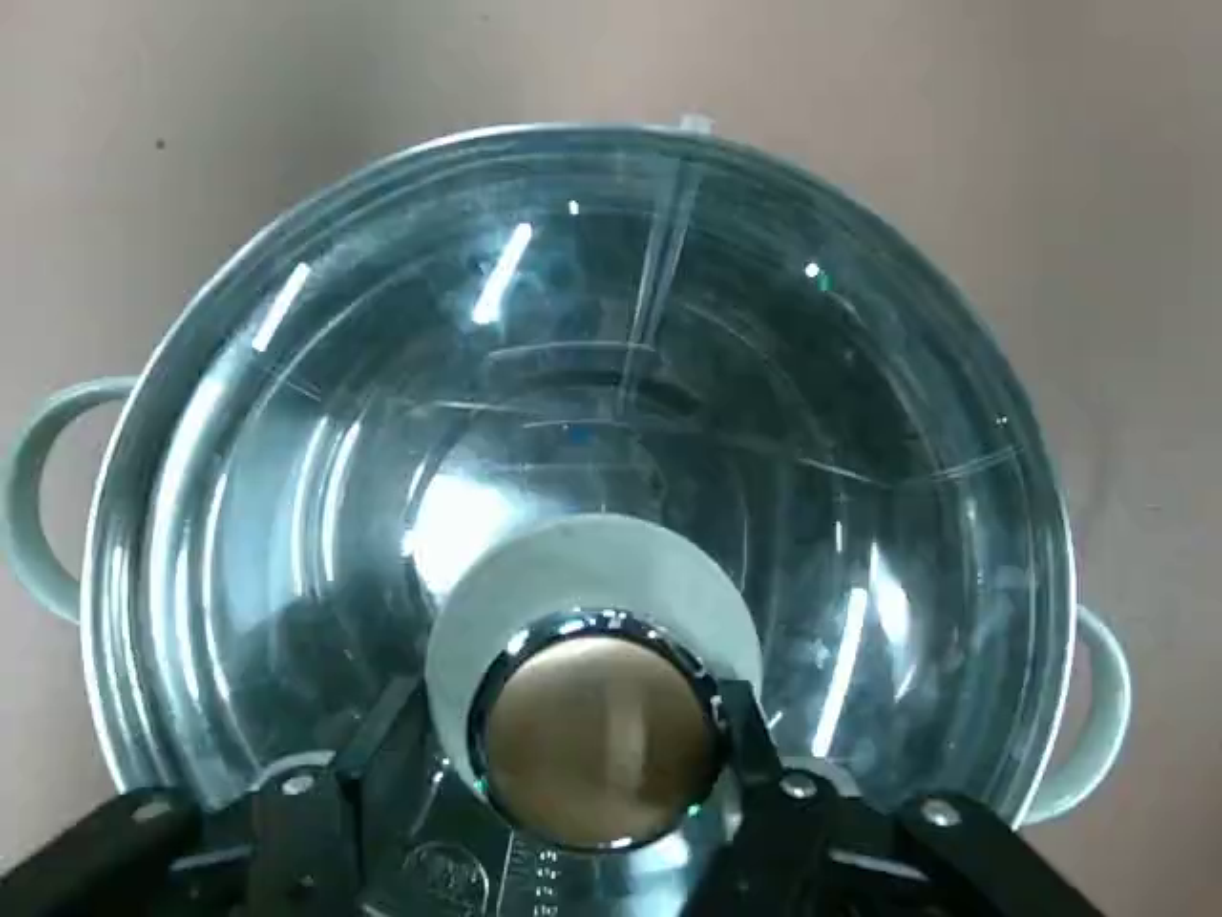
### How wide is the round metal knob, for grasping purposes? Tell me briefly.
About 0.040m, judging by the image.

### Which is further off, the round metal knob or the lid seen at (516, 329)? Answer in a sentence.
That's the lid.

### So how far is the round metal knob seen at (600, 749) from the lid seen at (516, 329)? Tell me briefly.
~0.134m

